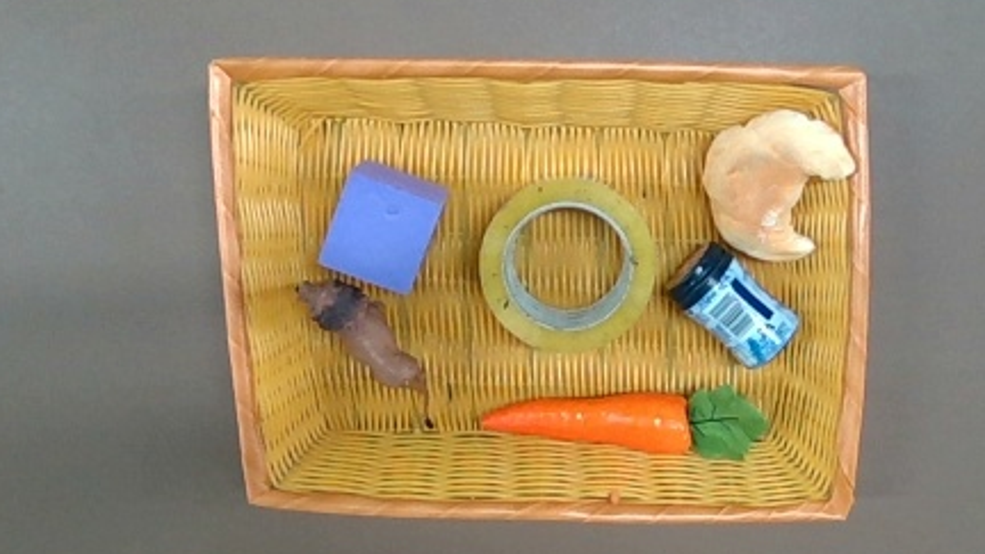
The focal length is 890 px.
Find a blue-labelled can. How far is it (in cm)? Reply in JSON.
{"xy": [710, 288], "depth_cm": 55.6}
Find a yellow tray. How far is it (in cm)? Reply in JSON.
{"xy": [340, 443], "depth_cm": 60.8}
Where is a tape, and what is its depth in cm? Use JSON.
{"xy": [548, 327], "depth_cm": 56.5}
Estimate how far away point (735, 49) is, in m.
0.575
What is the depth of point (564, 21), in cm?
57.4
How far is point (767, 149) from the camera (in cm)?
52.7
